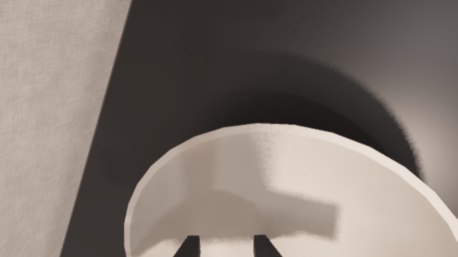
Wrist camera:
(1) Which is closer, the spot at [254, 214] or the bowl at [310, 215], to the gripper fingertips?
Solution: the spot at [254, 214]
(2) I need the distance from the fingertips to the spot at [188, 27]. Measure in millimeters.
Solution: 110 millimeters
